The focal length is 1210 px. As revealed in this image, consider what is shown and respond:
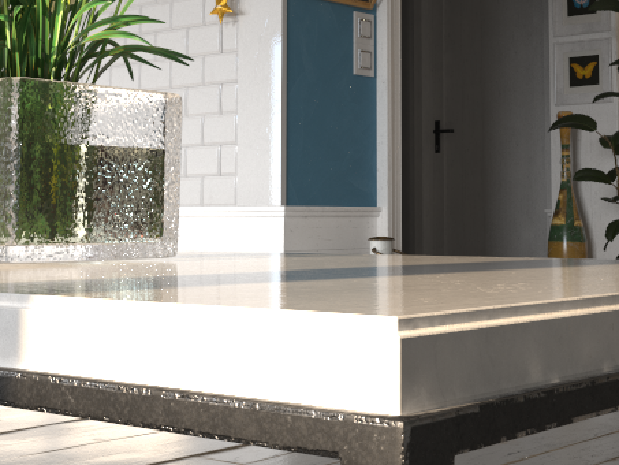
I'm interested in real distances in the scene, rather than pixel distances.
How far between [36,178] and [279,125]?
3398 millimetres

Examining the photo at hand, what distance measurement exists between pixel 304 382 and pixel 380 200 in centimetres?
439

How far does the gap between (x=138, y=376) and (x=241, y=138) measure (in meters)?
4.04

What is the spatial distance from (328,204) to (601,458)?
6.91ft

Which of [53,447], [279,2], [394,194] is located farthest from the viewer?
[394,194]

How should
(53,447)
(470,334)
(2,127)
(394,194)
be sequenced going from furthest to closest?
(394,194) → (53,447) → (2,127) → (470,334)

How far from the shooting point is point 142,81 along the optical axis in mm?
5031

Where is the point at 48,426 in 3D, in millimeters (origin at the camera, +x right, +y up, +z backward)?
(-696, -511, -3366)

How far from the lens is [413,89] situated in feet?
25.4

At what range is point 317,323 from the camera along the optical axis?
57cm

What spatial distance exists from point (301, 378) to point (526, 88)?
22.7 ft

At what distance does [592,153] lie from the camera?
6.59 m

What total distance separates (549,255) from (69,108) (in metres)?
5.50

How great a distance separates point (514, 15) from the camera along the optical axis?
7342mm

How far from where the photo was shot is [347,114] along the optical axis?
15.8 ft

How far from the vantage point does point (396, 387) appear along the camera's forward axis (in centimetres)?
53

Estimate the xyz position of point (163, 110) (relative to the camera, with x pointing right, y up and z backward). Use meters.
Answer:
(-0.15, 0.13, -1.26)

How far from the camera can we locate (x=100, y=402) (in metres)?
0.65

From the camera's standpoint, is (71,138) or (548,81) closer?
(71,138)

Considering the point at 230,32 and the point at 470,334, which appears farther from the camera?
the point at 230,32

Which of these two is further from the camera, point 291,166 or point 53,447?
point 291,166

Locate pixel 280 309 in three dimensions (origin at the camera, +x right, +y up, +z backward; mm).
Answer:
(-13, -36, -588)

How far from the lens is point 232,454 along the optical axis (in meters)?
2.93
